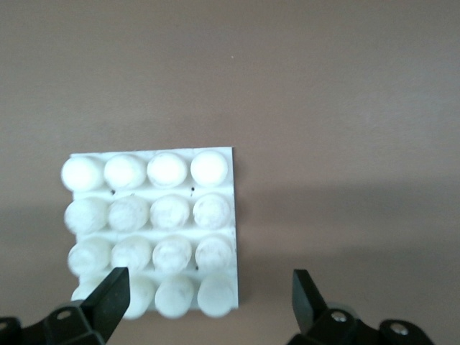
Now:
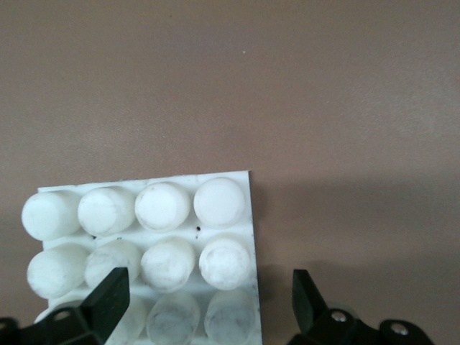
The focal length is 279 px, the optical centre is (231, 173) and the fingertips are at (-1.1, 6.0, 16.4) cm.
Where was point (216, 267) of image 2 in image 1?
[205, 213]
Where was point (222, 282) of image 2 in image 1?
[209, 225]
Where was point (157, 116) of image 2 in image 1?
[164, 103]
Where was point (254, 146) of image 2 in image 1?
[237, 128]
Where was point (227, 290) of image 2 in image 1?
[212, 230]
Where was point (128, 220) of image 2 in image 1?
[141, 179]
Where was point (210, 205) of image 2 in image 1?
[202, 170]
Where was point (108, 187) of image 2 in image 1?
[126, 155]
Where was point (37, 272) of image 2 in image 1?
[72, 214]
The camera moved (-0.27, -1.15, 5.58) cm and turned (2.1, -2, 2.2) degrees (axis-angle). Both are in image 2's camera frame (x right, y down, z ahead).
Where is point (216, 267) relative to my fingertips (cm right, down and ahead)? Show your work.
Same point in image 1: (205, 213)
Lens distortion: small
With the camera's turn undone = (205, 213) rotated by (-2.1, 2, -2.2) degrees = (216, 224)
Shift in y = 224 - 267 = -43 px
Pixels from centre = 224 - 173 = 51 px
Depth = (focal length * move down - pixels from centre * move ahead) / shift = (279 * (-1.15) - 51 * 5.58) / (-43) = (-320.85 - 284.58) / (-43) = -605.43 / (-43) = 14.1 cm
Right of the camera = (x - centre x) * depth / focal length = (216 - 231) * 14.1 / 279 = -0.8 cm
Down from the camera = (y - centre y) * depth / focal length = (267 - 173) * 14.1 / 279 = 4.8 cm
Offset = (right, down, depth) - fingertips = (-0.8, 4.8, 14.1) - (-1.1, 6.0, 16.4) = (0.3, -1.2, -2.3) cm
Between the fingers? maybe
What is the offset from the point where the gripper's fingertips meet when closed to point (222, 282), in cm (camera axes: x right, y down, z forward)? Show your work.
Same point in image 1: (209, 225)
Lens distortion: small
With the camera's turn undone = (209, 225) rotated by (-2.1, 2, -2.2) degrees = (221, 236)
Shift in y = 236 - 282 = -46 px
Pixels from centre = 236 - 173 = 63 px
Depth = (focal length * move down - pixels from centre * move ahead) / shift = (279 * (-1.15) - 63 * 5.58) / (-46) = (-320.85 - 351.54) / (-46) = -672.39 / (-46) = 14.6 cm
Right of the camera = (x - centre x) * depth / focal length = (222 - 231) * 14.6 / 279 = -0.5 cm
Down from the camera = (y - centre y) * depth / focal length = (282 - 173) * 14.6 / 279 = 5.7 cm
Offset = (right, down, depth) - fingertips = (-0.5, 5.7, 14.6) - (-1.1, 6.0, 16.4) = (0.6, -0.3, -1.8) cm
Between the fingers? yes
